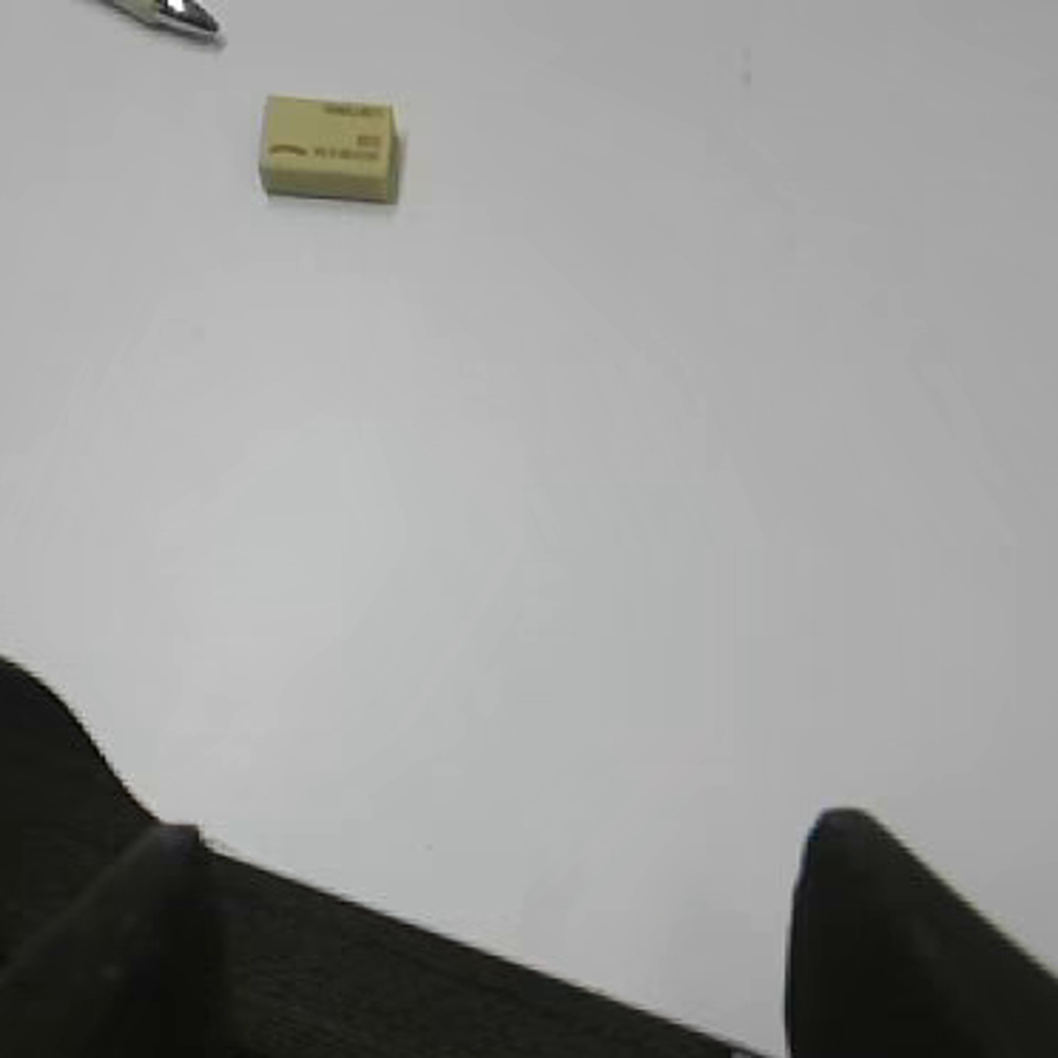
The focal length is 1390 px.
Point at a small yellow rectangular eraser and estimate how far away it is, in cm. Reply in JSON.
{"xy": [331, 149], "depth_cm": 34.1}
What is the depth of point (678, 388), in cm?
33.7
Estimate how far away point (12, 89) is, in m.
0.355
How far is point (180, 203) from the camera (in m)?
0.348
